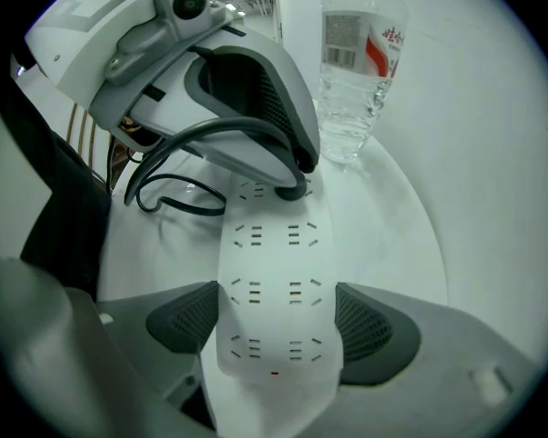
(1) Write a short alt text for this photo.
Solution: A wrist-camera view of a white power strip on a white surface, with a clear plastic bottle, a black cable and a second gripper nearby.
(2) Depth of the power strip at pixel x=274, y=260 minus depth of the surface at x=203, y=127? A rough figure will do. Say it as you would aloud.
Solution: One inch.
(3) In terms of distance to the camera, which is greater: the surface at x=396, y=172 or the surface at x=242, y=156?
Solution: The surface at x=396, y=172.
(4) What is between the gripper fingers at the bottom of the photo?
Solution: A white power strip is between the two fingers, which appear to be at its sides.
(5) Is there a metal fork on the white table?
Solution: No, there isn't one.
